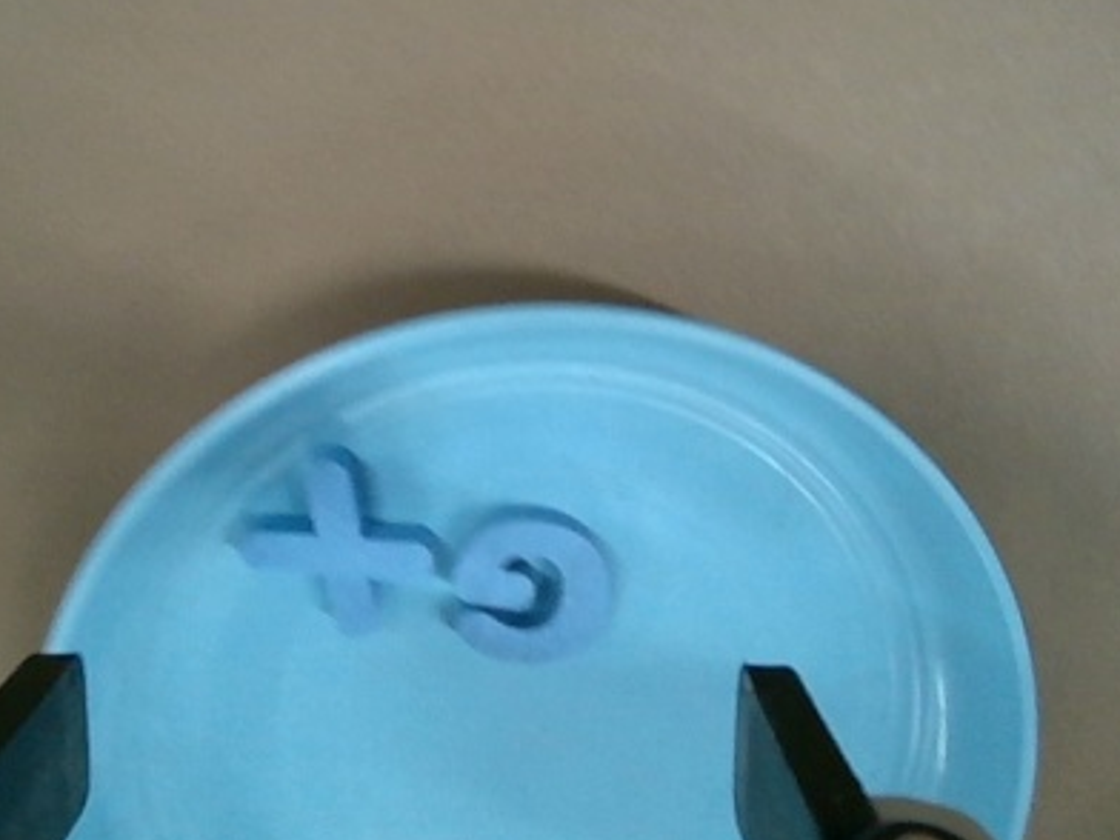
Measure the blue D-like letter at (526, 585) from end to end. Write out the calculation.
Actual size ≈ 3.2 cm
Opposite edges: (455, 585), (612, 585)
Size in pixels = 612 − 455 = 157 px
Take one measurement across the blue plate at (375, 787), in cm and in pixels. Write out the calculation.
Actual size ≈ 18.3 cm
Opposite edges: (52, 638), (1024, 638)
Size in pixels = 1024 − 52 = 972 px
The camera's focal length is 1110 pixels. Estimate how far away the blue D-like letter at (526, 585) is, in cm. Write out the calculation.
Depth = focal length × actual size ÷ size in pixels = 1110 × 3.2 ÷ 157 = 22.6 cm
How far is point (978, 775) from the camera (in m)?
0.223
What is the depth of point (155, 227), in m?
0.215
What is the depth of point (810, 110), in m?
0.215
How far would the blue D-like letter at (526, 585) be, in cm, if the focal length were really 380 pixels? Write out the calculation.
Depth = focal length × actual size ÷ size in pixels = 380 × 3.2 ÷ 157 = 7.7 cm
